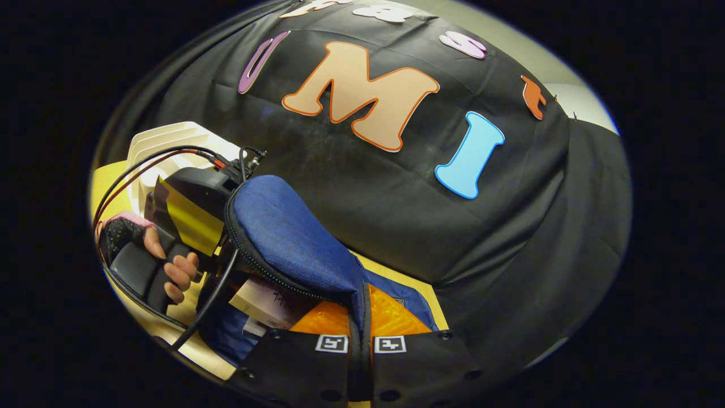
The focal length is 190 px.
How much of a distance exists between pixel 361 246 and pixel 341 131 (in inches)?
15.31

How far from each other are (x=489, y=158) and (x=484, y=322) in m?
0.74

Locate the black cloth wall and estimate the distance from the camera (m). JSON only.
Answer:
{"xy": [396, 187], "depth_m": 0.485}

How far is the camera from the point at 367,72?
1.117 ft

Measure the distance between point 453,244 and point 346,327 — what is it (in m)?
0.55

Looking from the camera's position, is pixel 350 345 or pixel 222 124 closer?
pixel 350 345

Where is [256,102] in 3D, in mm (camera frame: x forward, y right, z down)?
(400, -337, -382)

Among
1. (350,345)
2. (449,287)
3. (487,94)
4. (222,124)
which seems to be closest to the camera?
(350,345)

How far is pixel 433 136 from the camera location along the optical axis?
0.43 m

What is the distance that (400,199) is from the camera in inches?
19.54

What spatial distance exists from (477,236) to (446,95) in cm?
50.7

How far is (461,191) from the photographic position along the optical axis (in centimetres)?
47.5

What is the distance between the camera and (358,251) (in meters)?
0.56

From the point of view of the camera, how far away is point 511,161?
434 millimetres

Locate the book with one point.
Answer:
(266, 303)

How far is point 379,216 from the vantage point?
51.8 centimetres

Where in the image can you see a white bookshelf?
[170,139]

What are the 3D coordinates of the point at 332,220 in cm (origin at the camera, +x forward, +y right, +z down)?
(53.6, -9.5, 3.9)

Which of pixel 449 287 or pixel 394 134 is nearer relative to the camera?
pixel 394 134

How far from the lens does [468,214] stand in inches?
19.52
